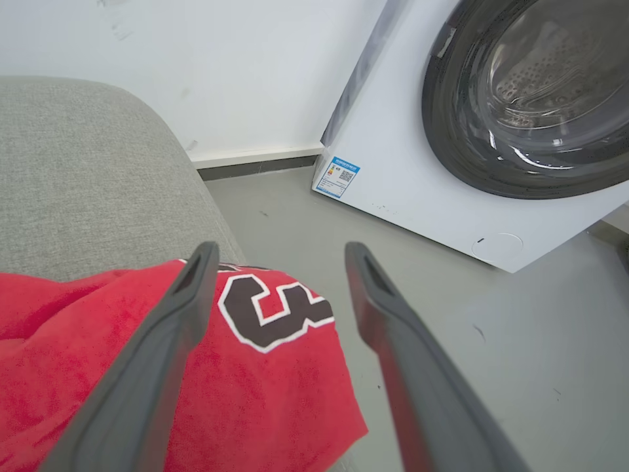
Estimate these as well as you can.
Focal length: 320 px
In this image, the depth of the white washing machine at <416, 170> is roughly 75 cm.
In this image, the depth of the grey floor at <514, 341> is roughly 89 cm.
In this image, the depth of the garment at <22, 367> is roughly 10 cm.
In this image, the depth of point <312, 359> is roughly 17 cm.
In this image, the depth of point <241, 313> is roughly 16 cm.
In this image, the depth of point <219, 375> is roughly 14 cm.
